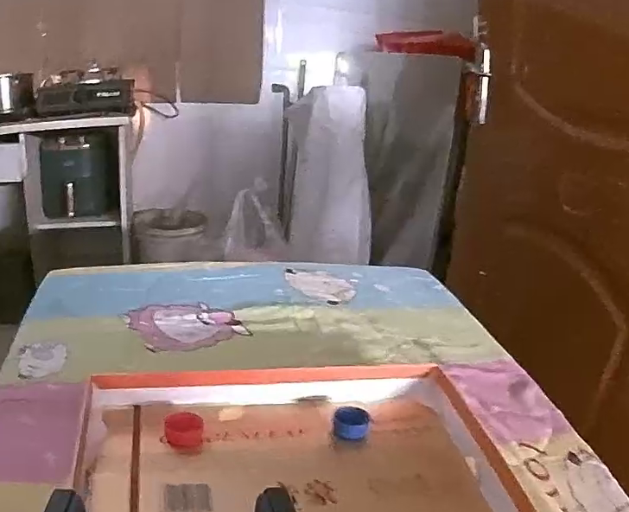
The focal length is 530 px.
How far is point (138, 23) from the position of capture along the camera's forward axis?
6.251ft

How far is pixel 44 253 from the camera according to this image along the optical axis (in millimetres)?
1683

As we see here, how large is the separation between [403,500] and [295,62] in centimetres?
205.3

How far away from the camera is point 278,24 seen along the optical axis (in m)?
2.068

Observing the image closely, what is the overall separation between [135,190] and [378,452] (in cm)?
188.8

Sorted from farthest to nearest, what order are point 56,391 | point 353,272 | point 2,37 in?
1. point 2,37
2. point 353,272
3. point 56,391

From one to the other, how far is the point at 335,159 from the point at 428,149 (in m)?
0.286

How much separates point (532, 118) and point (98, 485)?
97.4cm

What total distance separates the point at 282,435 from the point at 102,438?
138 millimetres

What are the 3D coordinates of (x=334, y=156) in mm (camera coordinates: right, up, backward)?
(67, 290, -1538)

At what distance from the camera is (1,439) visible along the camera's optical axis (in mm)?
329

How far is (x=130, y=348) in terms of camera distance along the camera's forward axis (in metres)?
0.482

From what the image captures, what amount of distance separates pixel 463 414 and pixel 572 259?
1.839 feet

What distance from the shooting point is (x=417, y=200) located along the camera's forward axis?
1.652 metres

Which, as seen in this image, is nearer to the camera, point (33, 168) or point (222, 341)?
point (222, 341)

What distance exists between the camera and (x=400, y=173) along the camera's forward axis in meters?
1.754

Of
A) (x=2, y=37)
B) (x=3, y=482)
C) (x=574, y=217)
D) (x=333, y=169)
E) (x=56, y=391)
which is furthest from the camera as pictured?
(x=2, y=37)

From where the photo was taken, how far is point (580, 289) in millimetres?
823

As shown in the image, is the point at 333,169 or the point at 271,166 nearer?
the point at 333,169

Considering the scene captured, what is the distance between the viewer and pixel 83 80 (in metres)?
1.530

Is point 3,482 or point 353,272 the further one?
point 353,272

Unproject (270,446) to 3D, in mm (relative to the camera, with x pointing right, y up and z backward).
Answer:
(-29, -139, -372)

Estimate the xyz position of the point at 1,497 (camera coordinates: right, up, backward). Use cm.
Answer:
(-20.2, -15.6, -27.7)
